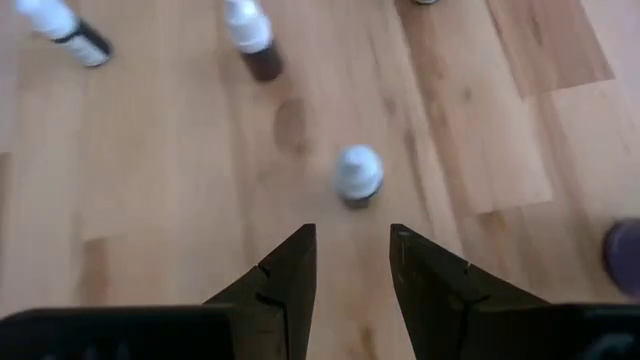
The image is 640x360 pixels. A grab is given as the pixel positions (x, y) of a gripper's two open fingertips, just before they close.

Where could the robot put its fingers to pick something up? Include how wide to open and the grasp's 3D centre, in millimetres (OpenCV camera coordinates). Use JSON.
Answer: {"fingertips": [[314, 190], [404, 187]], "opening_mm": 38, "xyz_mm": [14, 4, 136]}

